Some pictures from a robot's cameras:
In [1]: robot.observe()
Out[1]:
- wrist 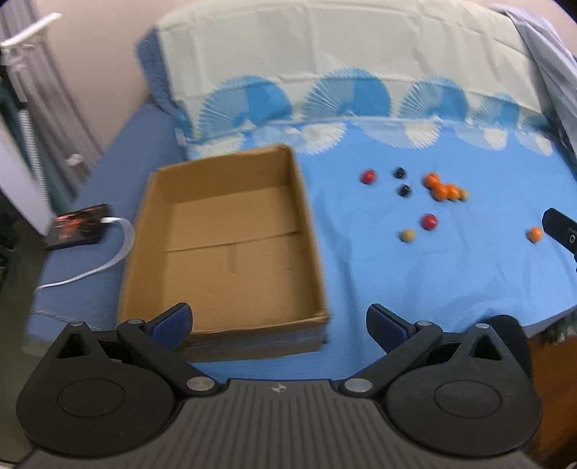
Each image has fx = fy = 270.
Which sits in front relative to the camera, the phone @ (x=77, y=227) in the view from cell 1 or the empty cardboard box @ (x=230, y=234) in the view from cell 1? The phone is closest.
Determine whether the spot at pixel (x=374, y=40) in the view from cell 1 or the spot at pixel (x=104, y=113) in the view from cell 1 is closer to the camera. That would be the spot at pixel (x=374, y=40) in the view from cell 1.
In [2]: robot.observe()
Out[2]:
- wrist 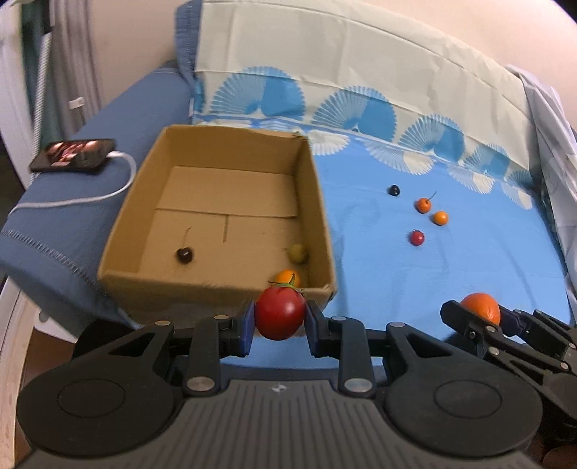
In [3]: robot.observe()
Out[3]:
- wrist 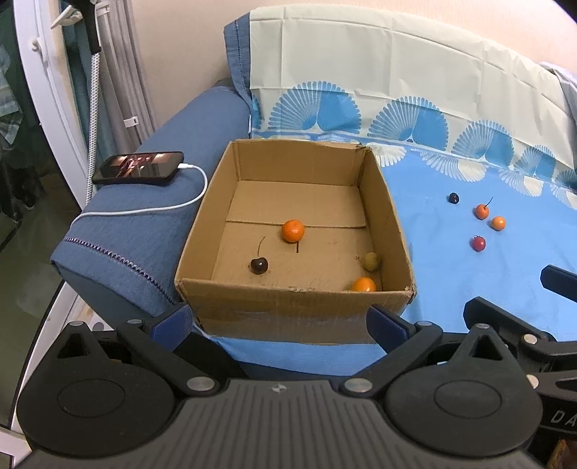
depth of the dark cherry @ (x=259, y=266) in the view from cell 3 The depth is 40.0 centimeters.
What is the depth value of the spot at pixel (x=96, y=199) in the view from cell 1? Depth: 42.5 centimeters.
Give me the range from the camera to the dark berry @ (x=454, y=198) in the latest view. It's 54.7 centimeters away.
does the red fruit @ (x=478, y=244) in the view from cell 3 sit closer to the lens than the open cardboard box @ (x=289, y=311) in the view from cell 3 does no
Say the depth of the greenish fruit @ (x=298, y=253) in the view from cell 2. Its depth is about 41.2 centimeters.
